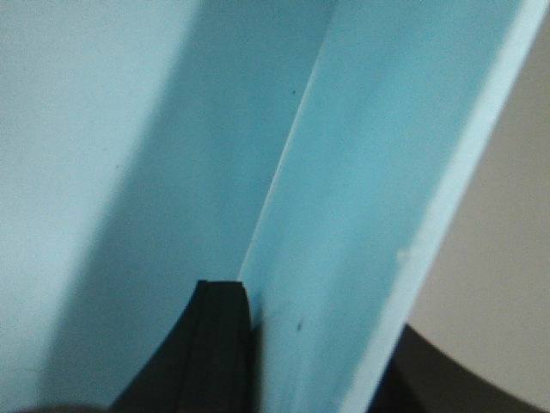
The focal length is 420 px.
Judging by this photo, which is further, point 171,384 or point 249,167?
point 249,167

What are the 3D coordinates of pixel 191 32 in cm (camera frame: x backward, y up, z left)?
(-17.7, 6.7, 3.4)

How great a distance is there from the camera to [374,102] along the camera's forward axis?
0.096m

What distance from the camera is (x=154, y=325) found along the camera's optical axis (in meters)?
0.181

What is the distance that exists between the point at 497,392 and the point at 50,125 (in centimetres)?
17.3

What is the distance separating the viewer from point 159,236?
0.180 metres

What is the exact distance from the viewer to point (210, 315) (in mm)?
93

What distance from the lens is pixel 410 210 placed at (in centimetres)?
6.5

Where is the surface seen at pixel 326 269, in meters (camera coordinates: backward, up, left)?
(-0.081, -0.015, -0.010)

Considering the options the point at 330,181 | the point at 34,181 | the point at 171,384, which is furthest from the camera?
the point at 34,181

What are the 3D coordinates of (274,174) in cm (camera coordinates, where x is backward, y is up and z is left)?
(-17.8, 0.8, 0.0)

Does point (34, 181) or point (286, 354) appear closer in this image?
point (286, 354)

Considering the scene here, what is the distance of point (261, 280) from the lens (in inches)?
5.23

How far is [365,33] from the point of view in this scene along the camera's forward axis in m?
0.120

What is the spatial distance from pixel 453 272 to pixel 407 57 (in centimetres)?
16.1

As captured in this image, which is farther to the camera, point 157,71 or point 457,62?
point 157,71

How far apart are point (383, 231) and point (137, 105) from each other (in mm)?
137

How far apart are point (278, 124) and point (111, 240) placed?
8.4 cm

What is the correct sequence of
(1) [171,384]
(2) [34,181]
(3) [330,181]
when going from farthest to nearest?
1. (2) [34,181]
2. (3) [330,181]
3. (1) [171,384]

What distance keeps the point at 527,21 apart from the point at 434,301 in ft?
0.592

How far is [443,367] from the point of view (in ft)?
0.243

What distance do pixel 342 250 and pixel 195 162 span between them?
0.113m

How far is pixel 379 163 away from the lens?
7.9 centimetres
